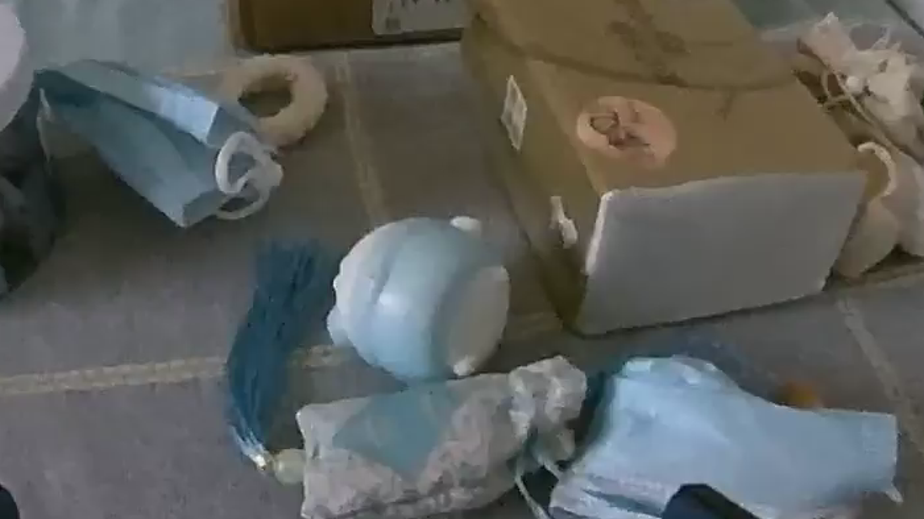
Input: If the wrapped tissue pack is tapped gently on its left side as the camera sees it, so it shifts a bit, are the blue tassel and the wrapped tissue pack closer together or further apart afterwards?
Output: Further apart
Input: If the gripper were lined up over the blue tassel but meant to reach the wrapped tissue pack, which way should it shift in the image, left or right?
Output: Right
